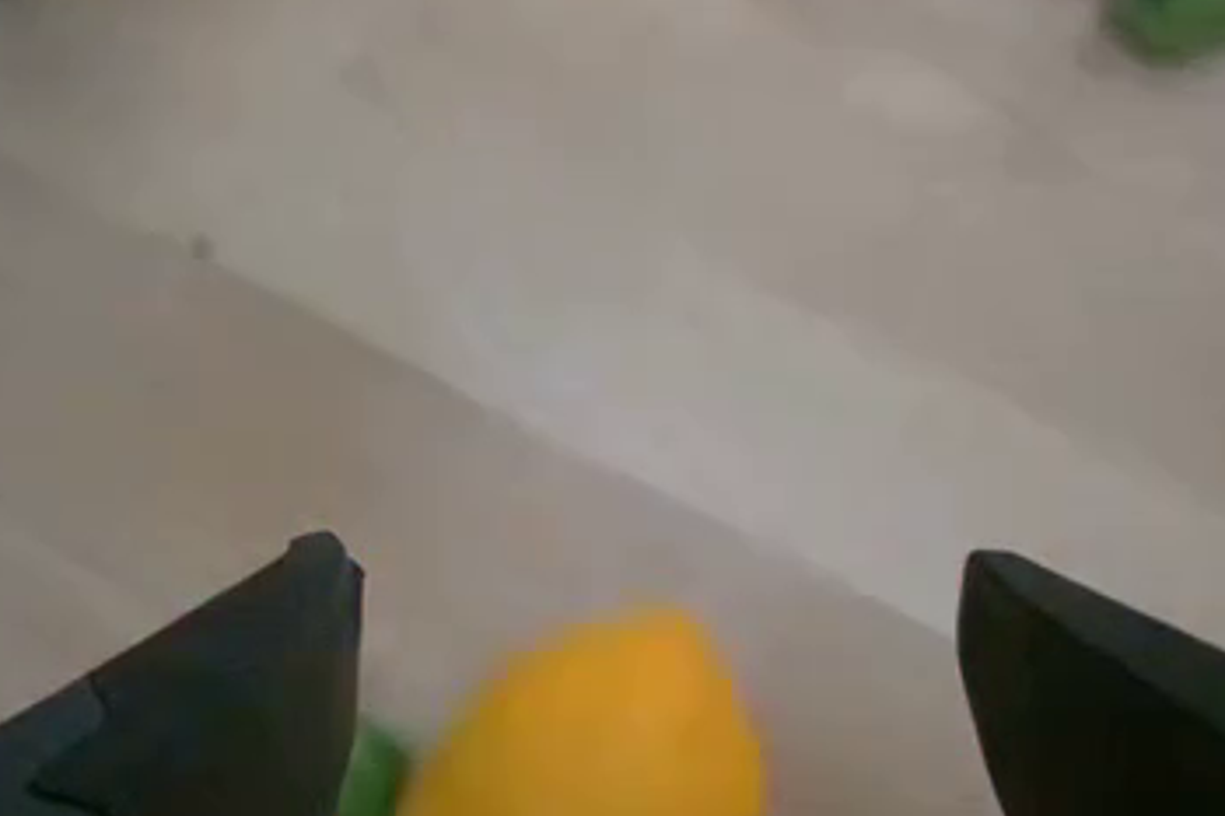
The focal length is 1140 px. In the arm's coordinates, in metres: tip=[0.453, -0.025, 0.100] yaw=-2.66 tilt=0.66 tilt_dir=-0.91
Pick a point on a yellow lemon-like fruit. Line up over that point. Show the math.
Yellow lemon-like fruit: pixel (582, 810)
Spot straight below the gripper: (704, 643)
Error right in the picture ≈ -0.017 m
Error up in the picture ≈ -0.024 m
Picture right, in the arm's axes = (cos(yaw), sin(yaw)) = (cos(-2.66), sin(-2.66)) = (-0.886, -0.463)
Picture up, in the arm's axes = (-sin(yaw), cos(yaw)) = (0.463, -0.886)
Move = error right × picture right + error up × picture up = -0.017 × (-0.886, -0.463) + (-0.024) × (0.463, -0.886) = (0.004, 0.029) m
Goal = tip + move = (0.453, -0.025) + (0.004, 0.029) = (0.457, 0.004) m
Length of the move = √(0.004² + 0.029²) = 0.029 m
Lined up to begin with (within 0.02 m)? 0.029 ≥ 0.02, so no
